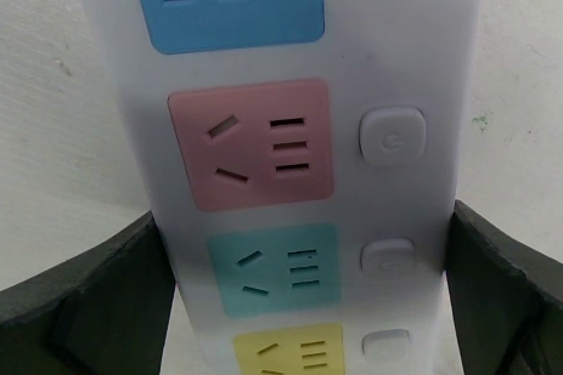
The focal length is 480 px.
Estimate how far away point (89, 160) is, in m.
0.138
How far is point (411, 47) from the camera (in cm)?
9.8
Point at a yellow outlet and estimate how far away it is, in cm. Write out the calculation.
Pixel: (302, 356)
Edges: (240, 364), (343, 351)
Size in pixels = sqrt((343 - 240)^2 + (364 - 351)^2) = 104 px
Physical size: about 3.3 cm
Distance from the camera = focal length * physical size / size in pixels = 480 * 3.3 / 104 = 15.2 cm
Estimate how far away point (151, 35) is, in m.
0.090
